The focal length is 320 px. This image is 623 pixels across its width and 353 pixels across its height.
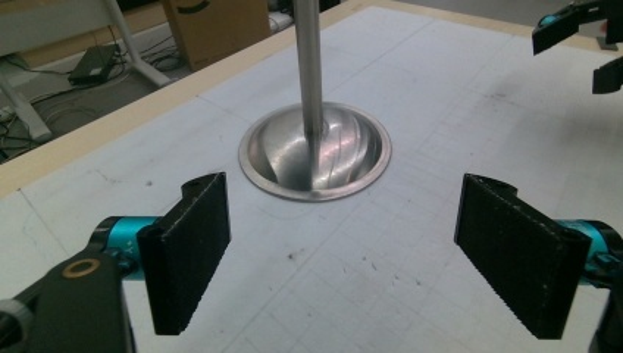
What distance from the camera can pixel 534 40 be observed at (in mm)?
299

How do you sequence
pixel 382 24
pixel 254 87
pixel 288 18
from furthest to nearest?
pixel 288 18, pixel 382 24, pixel 254 87

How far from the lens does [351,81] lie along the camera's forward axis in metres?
0.412

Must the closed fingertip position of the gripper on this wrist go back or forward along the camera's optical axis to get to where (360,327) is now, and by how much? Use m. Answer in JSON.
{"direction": "forward", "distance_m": 0.078}

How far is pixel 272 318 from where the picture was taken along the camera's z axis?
0.196 m

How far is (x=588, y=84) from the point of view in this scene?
0.384 metres

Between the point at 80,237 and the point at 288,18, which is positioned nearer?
the point at 80,237

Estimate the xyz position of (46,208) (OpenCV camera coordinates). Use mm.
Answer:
(-225, 28, 269)

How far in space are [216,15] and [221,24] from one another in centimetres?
5.0

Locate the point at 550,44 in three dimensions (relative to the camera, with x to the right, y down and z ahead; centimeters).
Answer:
(22.8, -12.4, 29.9)

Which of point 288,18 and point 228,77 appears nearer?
point 228,77

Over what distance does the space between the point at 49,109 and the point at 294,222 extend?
183.4cm

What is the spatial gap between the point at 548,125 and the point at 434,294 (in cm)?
24.8

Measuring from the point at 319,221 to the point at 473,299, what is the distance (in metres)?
0.117

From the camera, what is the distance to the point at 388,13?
58.2cm

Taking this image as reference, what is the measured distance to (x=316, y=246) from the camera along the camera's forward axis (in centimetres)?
23.4

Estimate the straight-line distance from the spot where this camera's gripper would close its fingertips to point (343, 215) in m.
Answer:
0.144

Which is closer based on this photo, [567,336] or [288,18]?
[567,336]

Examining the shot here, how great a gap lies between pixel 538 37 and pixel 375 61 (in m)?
0.200

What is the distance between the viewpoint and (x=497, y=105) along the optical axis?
0.363m

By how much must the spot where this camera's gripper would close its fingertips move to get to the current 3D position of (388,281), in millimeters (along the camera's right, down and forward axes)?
(42, 64, 99)

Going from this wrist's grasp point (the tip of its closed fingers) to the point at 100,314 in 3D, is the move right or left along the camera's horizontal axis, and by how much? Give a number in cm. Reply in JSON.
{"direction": "left", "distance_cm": 4.4}

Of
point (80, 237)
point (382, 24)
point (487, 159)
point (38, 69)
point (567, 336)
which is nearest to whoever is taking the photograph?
point (567, 336)

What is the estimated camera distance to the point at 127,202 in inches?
10.69

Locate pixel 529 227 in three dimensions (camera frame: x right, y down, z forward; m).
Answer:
(0.049, 0.012, 0.071)

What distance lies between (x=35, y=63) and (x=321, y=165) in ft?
7.717

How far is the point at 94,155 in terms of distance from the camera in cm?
32.0
